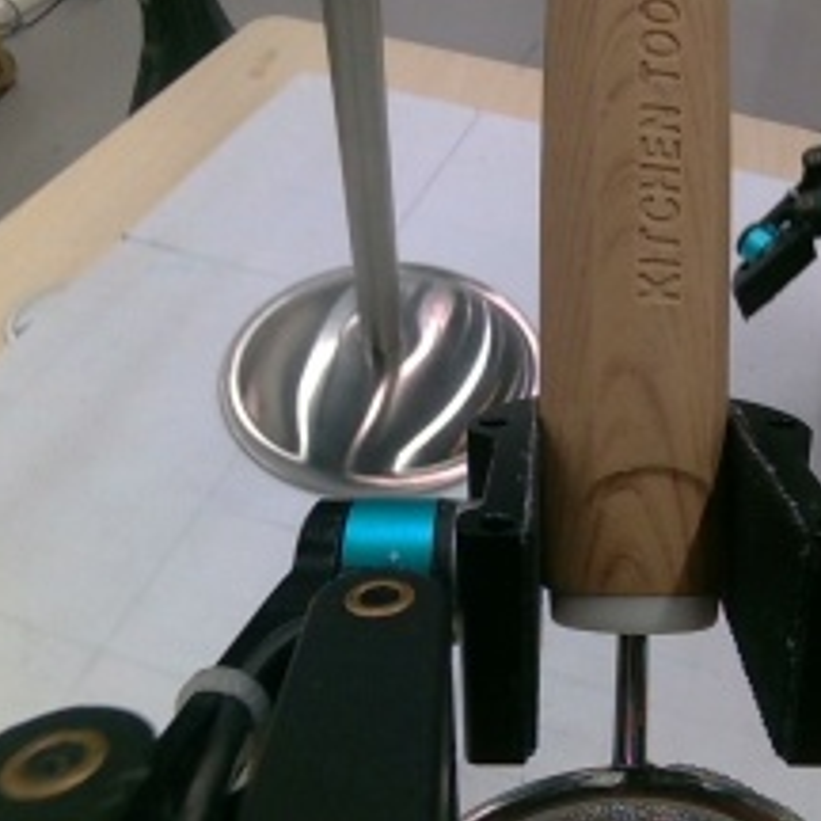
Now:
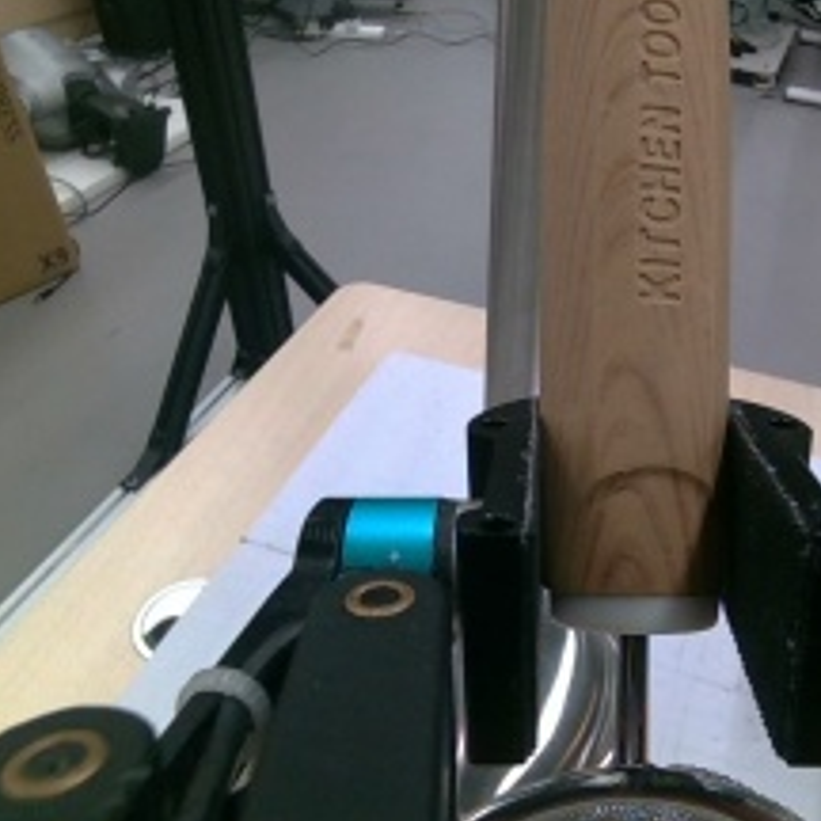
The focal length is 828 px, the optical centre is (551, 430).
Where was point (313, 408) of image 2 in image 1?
[216, 129]
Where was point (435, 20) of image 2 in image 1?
out of view
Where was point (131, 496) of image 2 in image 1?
hidden
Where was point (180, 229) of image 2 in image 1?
[125, 44]
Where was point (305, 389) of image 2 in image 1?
[209, 112]
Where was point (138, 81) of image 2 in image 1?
out of view
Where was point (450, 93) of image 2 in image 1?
out of view
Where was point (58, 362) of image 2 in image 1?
out of view
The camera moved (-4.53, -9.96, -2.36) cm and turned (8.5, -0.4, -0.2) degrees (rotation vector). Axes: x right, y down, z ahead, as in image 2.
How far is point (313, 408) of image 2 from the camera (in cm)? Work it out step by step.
Same point in image 1: (216, 129)
Lens distortion: small
Corrected for the turn = (216, 129) rotated by (-8.5, 0.4, 0.2) degrees = (237, 261)
Shift in y = 261 - 408 = -147 px
Pixels from centre = 261 - 430 = -169 px
Depth = (focal length * move down - pixels from centre * move ahead) / shift = (828 * (-9.96) - (-169) * (-2.36)) / (-147) = (-8246.88 - 398.84) / (-147) = -8645.72 / (-147) = 58.8 cm
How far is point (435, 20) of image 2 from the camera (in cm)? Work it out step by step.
Same point in image 1: out of view, so can't triangulate
Estimated depth: about 325.3 cm
